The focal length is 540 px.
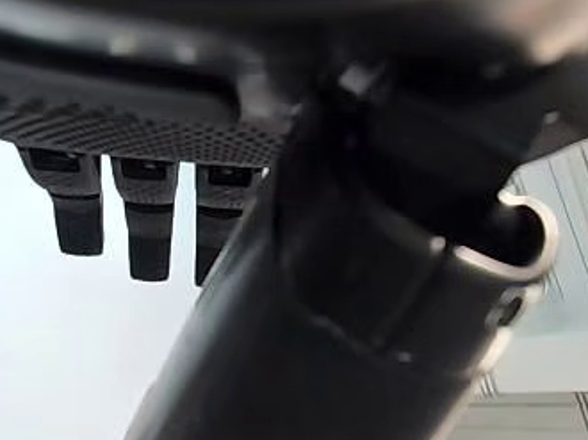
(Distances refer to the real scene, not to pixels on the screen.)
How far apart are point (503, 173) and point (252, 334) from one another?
0.03m

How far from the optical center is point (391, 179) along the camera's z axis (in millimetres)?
57

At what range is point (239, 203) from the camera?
0.437 feet

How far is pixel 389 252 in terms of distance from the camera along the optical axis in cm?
5.5

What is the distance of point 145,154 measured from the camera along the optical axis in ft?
0.28

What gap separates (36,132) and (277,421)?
53mm

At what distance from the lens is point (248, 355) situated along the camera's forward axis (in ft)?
0.20

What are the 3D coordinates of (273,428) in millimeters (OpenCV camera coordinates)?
(-2, 25, 62)

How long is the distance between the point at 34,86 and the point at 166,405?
0.04 m

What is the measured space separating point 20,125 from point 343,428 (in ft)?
0.20

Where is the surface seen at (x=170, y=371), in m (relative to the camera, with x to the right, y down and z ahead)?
(-0.017, 0.020, 0.069)

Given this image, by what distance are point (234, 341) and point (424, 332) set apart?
0.02 meters

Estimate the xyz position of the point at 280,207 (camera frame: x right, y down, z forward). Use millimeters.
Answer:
(-2, -1, 60)

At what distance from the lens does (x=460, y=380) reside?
0.200ft

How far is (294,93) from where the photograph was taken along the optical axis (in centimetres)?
6.0

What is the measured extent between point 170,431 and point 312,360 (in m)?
0.02

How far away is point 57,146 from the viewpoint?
84 millimetres

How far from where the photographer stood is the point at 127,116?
0.230ft
